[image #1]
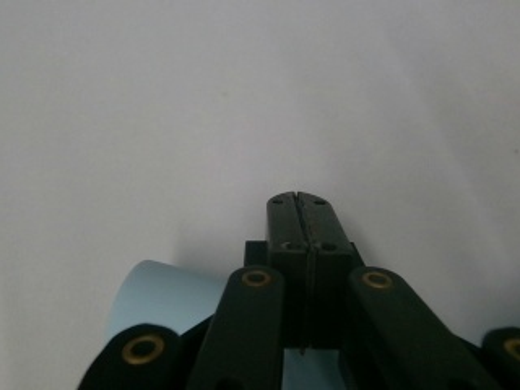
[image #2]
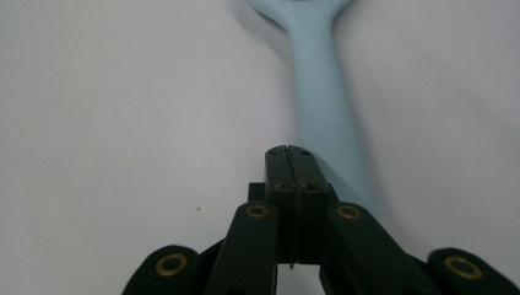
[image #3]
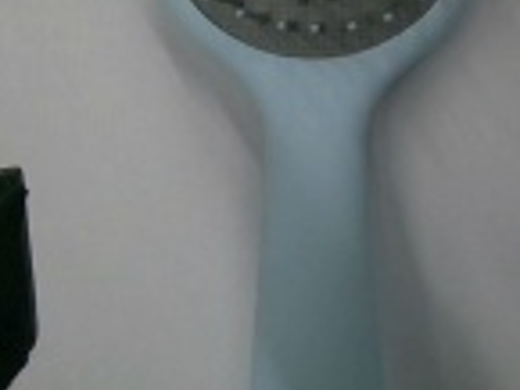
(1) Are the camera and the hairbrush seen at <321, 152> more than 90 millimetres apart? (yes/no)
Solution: yes
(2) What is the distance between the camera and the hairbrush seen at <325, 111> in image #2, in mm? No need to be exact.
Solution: 120 millimetres
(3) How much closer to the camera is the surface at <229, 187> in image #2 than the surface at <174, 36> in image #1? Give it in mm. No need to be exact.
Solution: 20 millimetres
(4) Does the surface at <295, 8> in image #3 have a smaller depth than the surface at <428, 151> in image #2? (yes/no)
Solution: no
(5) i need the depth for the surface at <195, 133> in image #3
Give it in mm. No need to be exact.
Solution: 176 millimetres
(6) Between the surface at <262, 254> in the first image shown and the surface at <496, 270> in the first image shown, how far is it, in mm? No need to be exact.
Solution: 76 millimetres
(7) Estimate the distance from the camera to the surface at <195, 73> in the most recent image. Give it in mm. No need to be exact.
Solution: 178 millimetres
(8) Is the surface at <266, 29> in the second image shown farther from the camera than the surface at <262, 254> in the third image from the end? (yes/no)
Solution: yes
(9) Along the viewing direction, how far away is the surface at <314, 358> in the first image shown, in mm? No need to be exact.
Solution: 81 millimetres
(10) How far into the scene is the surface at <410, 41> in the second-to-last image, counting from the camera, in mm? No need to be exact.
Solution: 134 millimetres
